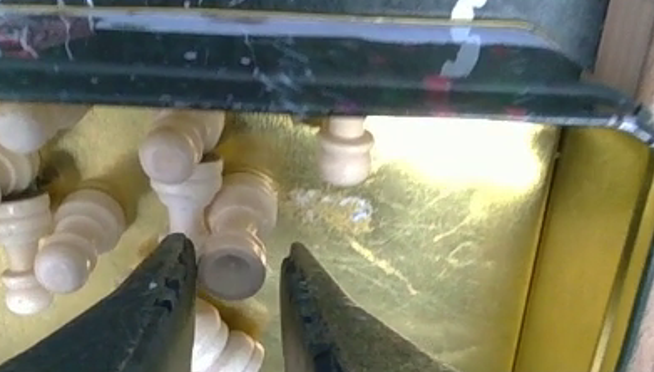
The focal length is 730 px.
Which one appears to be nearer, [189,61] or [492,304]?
[189,61]

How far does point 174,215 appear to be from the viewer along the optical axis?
0.484 ft

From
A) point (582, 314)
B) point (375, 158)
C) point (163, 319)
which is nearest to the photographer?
point (163, 319)

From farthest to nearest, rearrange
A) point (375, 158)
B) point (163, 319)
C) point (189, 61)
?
point (375, 158)
point (189, 61)
point (163, 319)

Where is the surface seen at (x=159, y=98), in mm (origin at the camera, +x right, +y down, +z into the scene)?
(-25, -13, 106)

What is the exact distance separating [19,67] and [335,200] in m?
0.08

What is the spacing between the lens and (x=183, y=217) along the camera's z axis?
147 mm

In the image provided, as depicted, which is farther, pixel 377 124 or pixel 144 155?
pixel 377 124

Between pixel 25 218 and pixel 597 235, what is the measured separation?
11.6cm

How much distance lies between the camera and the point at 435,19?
0.15m

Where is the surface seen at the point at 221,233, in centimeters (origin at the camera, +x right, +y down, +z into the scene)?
(-2.1, 0.9, 14.0)

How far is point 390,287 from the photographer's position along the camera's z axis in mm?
178

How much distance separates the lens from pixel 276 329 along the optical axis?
7.19 inches

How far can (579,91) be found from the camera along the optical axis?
0.378 ft

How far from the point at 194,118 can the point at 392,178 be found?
0.05 meters

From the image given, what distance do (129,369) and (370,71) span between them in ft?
0.20

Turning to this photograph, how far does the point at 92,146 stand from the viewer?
162 mm

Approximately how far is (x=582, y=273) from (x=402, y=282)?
1.81 inches

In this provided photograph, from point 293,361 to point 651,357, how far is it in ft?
0.29

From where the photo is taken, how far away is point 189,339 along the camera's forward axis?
0.14 meters

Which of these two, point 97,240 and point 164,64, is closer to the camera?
point 164,64

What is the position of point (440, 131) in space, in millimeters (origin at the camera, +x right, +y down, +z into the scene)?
(24, -12, 161)

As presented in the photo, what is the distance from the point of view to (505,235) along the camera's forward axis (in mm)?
172
